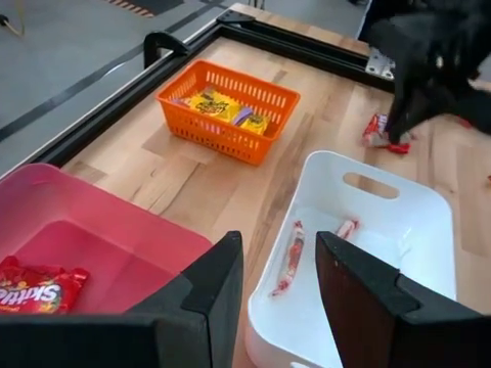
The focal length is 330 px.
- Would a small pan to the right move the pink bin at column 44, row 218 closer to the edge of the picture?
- yes
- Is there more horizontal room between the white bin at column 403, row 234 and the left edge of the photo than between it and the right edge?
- yes
